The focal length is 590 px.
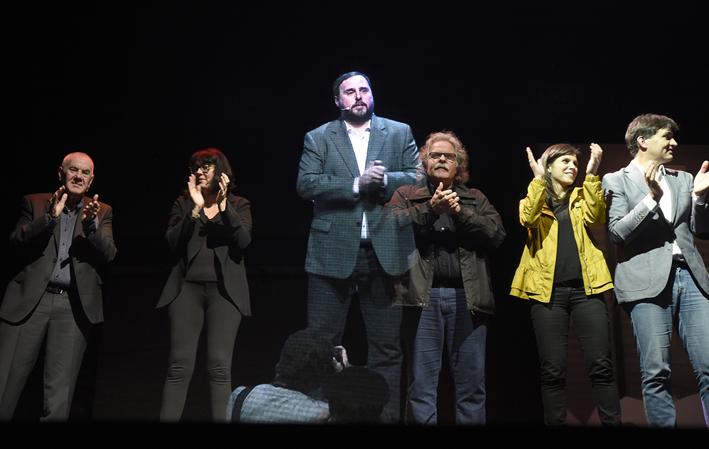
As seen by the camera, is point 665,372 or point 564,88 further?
point 564,88

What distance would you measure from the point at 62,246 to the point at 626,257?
2991mm

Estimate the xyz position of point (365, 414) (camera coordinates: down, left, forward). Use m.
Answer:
(0.95, -0.06, 2.94)

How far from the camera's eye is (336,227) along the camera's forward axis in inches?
123

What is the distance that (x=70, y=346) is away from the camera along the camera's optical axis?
309 centimetres

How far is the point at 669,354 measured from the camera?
2828 mm

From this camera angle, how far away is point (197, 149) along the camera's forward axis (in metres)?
3.35

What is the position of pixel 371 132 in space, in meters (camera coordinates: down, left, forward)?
(-0.50, -0.09, 3.23)

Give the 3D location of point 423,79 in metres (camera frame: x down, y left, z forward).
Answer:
(-0.84, -0.40, 3.42)

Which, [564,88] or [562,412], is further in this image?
[564,88]

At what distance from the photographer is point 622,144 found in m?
3.23

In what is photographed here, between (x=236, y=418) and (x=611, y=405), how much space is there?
71.2 inches

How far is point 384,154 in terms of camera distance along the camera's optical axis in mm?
3180

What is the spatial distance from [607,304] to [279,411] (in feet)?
5.84

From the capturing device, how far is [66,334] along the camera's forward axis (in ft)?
10.2

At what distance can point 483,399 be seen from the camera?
2.83 meters

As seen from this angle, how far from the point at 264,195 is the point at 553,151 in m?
1.59

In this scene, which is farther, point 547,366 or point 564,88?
point 564,88

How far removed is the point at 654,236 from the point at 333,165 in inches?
66.9

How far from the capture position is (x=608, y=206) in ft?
10.1

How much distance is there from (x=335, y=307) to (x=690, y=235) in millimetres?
1872
